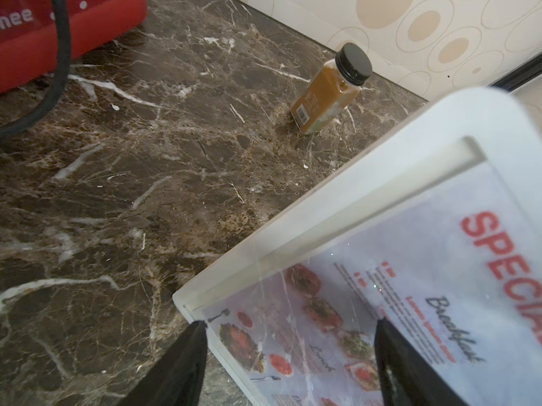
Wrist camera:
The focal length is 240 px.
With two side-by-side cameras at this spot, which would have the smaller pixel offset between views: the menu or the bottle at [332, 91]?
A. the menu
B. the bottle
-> B
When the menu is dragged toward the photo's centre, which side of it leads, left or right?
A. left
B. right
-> A
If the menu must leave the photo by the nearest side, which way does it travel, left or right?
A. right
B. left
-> A
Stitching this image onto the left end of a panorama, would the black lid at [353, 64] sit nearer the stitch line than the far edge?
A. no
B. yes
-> B
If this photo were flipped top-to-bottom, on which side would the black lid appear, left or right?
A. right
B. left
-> A
